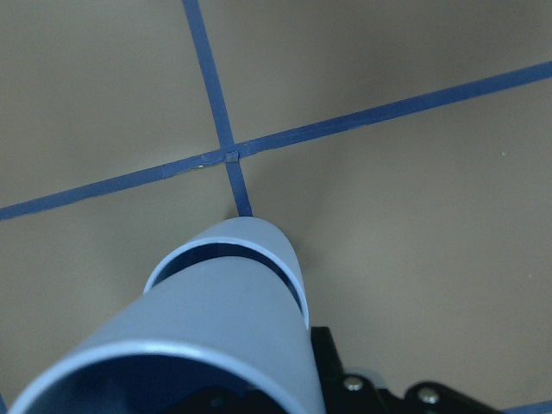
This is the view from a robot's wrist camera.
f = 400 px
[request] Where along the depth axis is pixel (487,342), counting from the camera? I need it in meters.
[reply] About 0.287 metres
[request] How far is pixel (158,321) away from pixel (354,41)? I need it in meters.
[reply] About 0.219 metres
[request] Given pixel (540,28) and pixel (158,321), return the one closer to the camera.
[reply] Pixel (158,321)
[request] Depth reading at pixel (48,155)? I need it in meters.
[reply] About 0.285 metres
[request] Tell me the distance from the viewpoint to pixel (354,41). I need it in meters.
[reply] About 0.257 metres
